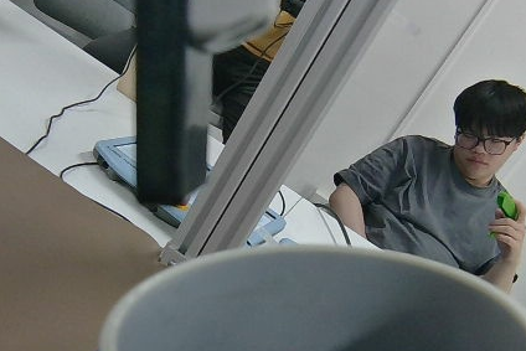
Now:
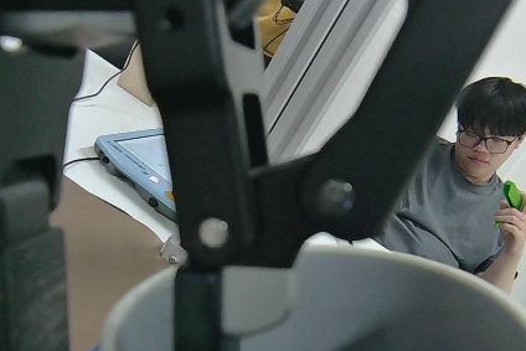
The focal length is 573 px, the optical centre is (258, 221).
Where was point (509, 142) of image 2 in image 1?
[507, 142]
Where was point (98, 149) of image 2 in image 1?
[97, 154]
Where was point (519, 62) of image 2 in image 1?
[516, 64]
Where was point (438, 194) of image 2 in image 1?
[438, 196]
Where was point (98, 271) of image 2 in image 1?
[97, 276]
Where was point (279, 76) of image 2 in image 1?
[280, 77]
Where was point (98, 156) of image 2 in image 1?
[97, 161]
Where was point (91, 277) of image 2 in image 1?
[89, 282]
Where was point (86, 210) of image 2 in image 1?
[84, 215]
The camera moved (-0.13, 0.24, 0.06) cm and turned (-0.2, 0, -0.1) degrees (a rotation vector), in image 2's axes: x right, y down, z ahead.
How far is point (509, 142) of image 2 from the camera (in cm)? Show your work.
In image 1: (507, 142)
Lens distortion: small
Without the rotation = (507, 142) rotated by (0.2, 0, 0.1) degrees = (507, 140)
Parallax in x = 507 - 509 = -2 px, too small to triangulate
Depth by eye ≈ 152.7 cm
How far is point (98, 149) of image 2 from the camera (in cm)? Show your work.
In image 1: (97, 154)
Lens distortion: small
Without the rotation = (97, 154) rotated by (0.2, 0, 0.1) degrees = (97, 152)
Parallax in y = 152 - 149 = 3 px, too small to triangulate
Depth by eye ≈ 90.0 cm
